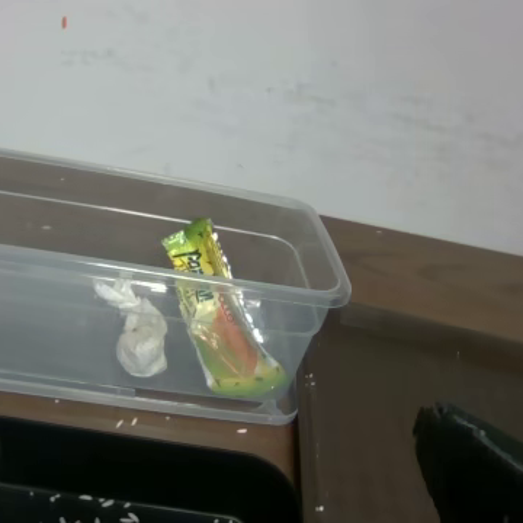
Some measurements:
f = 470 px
How far forward, along the gripper's axis, is the yellow-green snack wrapper from the tips of the jaws? A rough figure will do. About 17 centimeters along the axis.
How far left/right must the TCP travel to sit in line with the yellow-green snack wrapper? A rough figure will do. Around 3 centimeters to the right.
